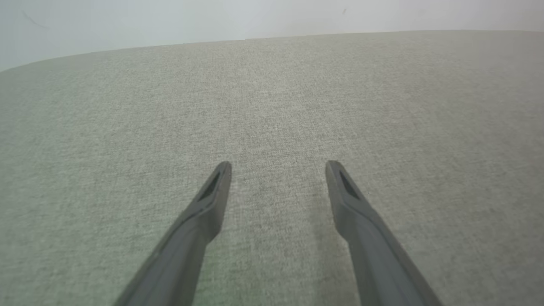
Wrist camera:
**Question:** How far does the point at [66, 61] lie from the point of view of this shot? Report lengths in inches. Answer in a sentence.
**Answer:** I'd say 11.1 inches.

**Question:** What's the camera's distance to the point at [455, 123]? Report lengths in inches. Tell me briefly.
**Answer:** Roughly 6.3 inches.

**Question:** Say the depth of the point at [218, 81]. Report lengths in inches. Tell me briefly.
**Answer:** Depth: 8.1 inches.

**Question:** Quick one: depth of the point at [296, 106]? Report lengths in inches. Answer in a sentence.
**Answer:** It's 6.9 inches away.

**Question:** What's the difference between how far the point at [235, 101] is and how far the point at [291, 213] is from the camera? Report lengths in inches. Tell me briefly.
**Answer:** Approximately 2.6 inches.

